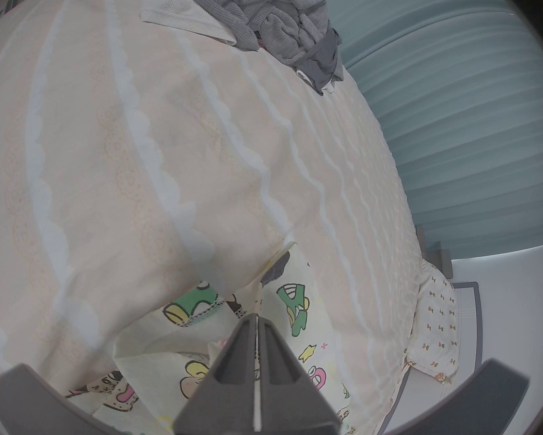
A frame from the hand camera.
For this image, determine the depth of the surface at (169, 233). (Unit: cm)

9.4 centimetres

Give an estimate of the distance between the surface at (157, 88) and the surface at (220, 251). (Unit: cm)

14.6 centimetres

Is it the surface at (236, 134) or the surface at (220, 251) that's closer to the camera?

The surface at (220, 251)

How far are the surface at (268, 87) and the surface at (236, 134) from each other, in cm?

11.8 centimetres

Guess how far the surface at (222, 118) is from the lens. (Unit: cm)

14.1 centimetres

